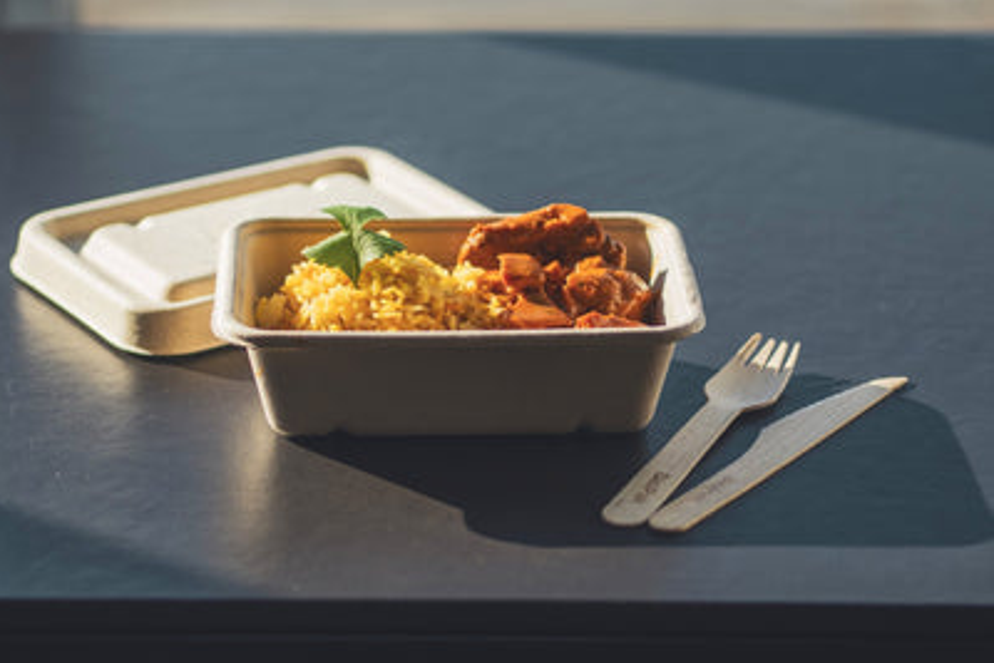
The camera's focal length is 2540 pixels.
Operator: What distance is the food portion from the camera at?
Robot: 1.203 metres.
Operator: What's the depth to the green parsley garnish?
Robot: 1.194 metres.
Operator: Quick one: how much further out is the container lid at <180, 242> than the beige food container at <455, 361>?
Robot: 0.183 metres.
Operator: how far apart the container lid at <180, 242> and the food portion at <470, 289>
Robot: 0.203 metres.
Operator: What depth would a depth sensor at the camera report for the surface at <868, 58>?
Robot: 1.761 metres.
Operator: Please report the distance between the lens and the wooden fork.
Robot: 1.198 metres.
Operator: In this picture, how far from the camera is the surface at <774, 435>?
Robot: 1.197 metres.
